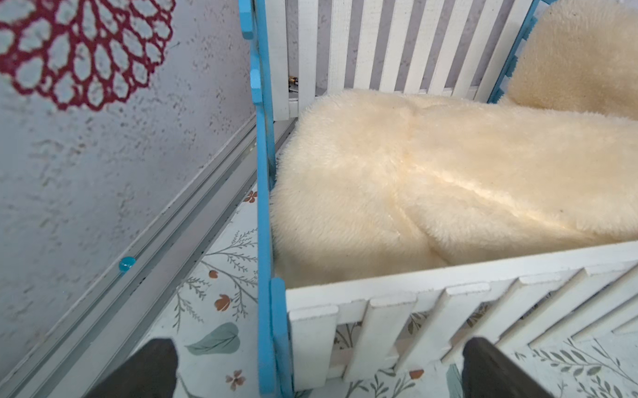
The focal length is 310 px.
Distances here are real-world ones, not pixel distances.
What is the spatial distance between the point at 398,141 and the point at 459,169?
0.038 meters

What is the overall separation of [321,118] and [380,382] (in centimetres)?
15.3

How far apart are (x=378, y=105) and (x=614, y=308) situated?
171 mm

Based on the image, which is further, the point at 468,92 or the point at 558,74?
the point at 468,92

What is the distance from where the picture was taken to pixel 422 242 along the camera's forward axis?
18.7 cm

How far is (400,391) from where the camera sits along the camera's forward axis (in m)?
0.186

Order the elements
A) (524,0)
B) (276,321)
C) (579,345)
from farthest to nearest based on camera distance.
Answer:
(524,0), (579,345), (276,321)

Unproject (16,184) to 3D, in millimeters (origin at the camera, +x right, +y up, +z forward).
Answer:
(-200, 9, 211)

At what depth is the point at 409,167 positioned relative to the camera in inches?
6.98

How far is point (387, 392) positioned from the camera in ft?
0.608

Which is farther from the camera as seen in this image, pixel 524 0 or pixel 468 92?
pixel 468 92

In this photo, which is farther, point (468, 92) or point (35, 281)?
point (468, 92)

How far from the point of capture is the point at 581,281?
0.433 feet

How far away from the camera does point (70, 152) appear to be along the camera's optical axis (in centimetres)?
23.9

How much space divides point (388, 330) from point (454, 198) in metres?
0.079

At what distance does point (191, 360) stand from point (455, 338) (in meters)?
0.157

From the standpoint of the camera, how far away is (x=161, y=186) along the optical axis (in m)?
0.330

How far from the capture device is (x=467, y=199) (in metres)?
0.172

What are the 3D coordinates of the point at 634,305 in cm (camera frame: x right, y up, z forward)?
(17.1, -5.4, 17.0)

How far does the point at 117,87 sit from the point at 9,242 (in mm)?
128

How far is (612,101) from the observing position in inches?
8.23

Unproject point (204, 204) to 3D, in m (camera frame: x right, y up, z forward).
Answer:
(-0.120, -0.005, 0.331)

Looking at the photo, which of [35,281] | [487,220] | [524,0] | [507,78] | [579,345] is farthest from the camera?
[507,78]
